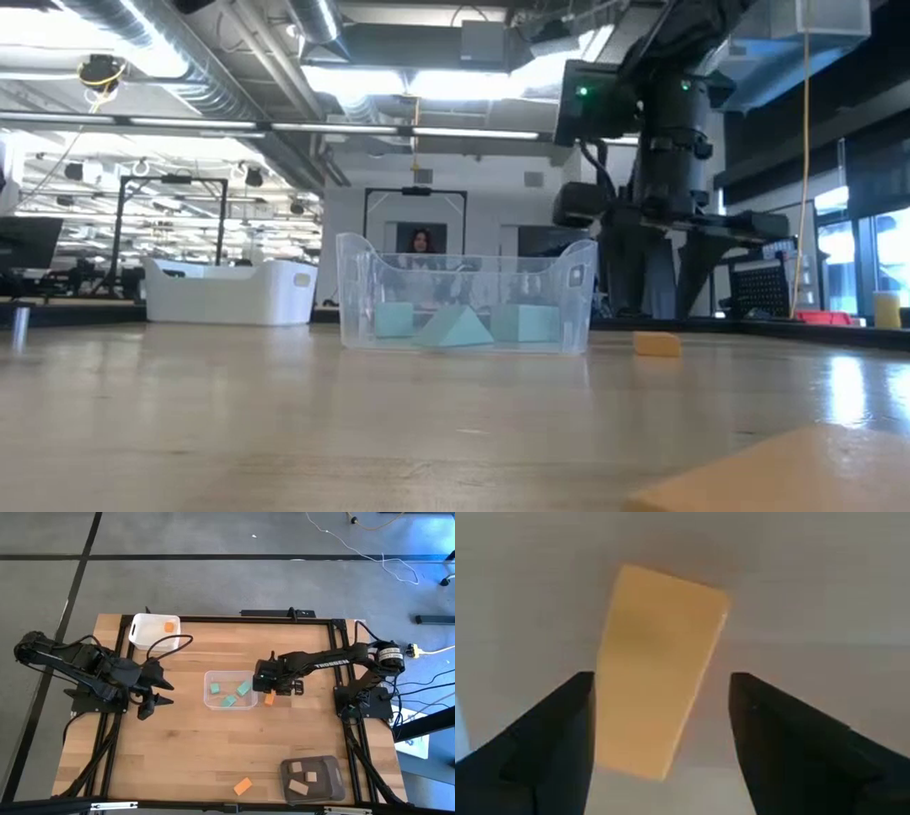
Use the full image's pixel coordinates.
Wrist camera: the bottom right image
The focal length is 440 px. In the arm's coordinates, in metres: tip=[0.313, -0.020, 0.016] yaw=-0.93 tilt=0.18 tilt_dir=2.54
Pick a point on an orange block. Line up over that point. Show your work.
Orange block: pixel (661, 667)
Where the gripper would land: (672, 665)
Offset right in the picture ≈ -0.003 m
Offset up in the picture ≈ -0.002 m
Picture right, in the arm's axes = (cos(yaw), sin(yaw)) = (cos(-0.93), sin(-0.93)) = (0.598, -0.802)
Picture up, in the arm's axes = (-sin(yaw), cos(yaw)) = (0.802, 0.598)
Move = offset right × picture right + offset up × picture up = -0.003 × (0.598, -0.802) + (-0.002) × (0.802, 0.598) = (-0.003, 0.001) m
Goal = tip + move = (0.313, -0.020) + (-0.003, 0.001) = (0.310, -0.019) m
Distance to move = √((-0.003)² + 0.001²) = 0.003 m
Lined up before moving (within 0.02 m)? 0.003 < 0.02, so yes
